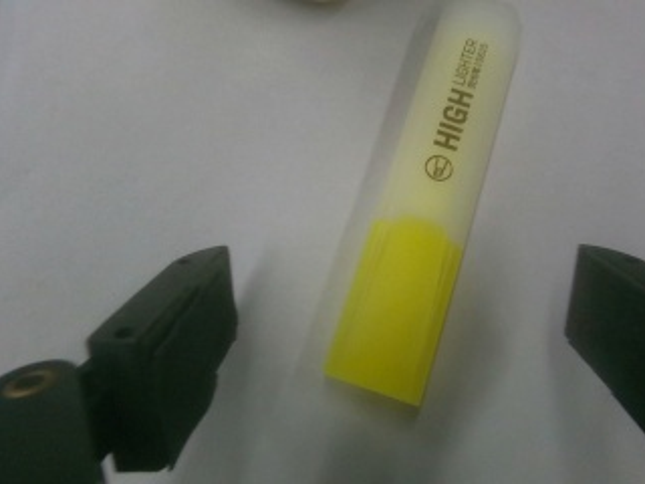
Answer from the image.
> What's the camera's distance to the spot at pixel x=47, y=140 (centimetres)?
13.0 centimetres
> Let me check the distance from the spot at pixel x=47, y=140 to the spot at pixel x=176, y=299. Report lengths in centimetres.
8.6 centimetres
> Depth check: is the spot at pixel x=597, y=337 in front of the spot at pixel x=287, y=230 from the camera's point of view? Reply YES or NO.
YES
